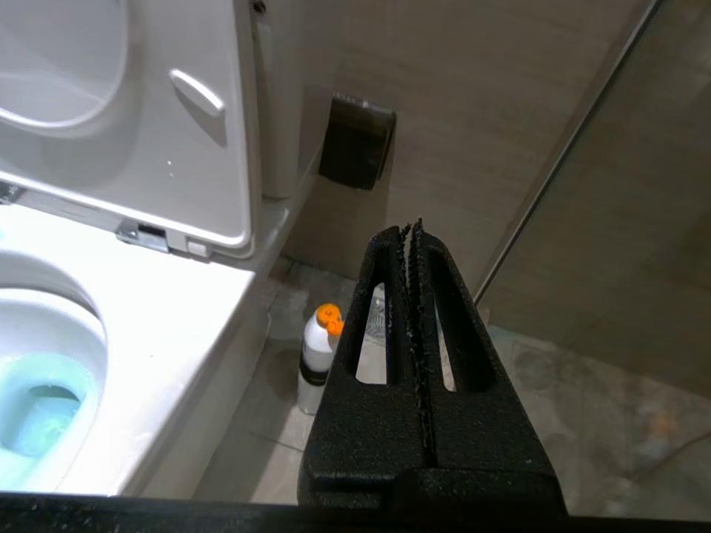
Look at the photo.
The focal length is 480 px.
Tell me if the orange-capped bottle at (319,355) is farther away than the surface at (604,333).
no
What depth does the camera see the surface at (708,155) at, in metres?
approx. 0.57 m
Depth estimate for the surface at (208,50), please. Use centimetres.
approx. 33 cm
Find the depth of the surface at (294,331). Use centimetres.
approx. 91 cm
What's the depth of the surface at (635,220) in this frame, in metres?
approx. 0.67 m
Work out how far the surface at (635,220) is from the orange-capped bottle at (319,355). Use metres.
approx. 0.48 m
